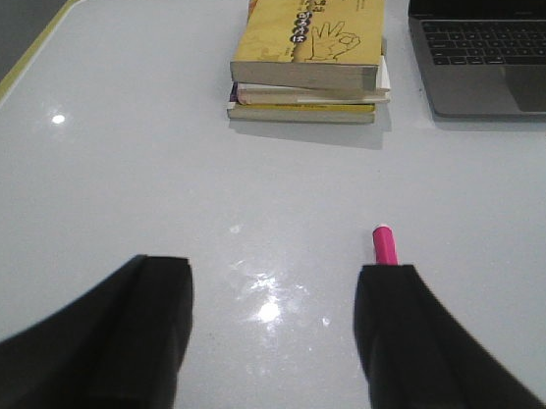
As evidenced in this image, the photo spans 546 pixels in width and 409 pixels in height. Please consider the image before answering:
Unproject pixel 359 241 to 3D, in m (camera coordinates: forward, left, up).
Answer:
(0.399, -0.072, -0.031)

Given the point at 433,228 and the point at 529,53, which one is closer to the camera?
the point at 433,228

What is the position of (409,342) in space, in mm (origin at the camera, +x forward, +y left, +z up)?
(88, -25, -25)

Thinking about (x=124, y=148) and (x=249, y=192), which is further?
(x=124, y=148)

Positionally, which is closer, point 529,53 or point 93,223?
point 93,223

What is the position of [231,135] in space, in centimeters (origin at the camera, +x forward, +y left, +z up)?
(49.5, 4.3, 7.1)

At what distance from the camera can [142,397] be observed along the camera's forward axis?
7.8cm

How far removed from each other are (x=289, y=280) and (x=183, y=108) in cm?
25.2

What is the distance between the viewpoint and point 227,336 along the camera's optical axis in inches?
13.67

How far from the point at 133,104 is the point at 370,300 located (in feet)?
1.60

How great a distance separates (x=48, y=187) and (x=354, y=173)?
0.937 feet

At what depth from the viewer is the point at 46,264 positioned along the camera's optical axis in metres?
0.40

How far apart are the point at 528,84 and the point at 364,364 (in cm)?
51.3

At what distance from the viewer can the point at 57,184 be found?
1.497 ft

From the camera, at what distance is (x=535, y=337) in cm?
33.9

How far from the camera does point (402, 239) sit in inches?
15.69

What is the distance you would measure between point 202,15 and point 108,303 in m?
0.65

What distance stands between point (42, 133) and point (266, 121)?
23.5 centimetres

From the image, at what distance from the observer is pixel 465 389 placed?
0.08 meters

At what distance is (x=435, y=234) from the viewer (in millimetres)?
400

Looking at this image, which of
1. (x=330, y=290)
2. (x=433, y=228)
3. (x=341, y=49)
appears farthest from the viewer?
(x=341, y=49)

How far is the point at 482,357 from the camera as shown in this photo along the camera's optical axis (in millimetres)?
84

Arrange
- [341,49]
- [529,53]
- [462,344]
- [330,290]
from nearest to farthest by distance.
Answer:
[462,344]
[330,290]
[341,49]
[529,53]
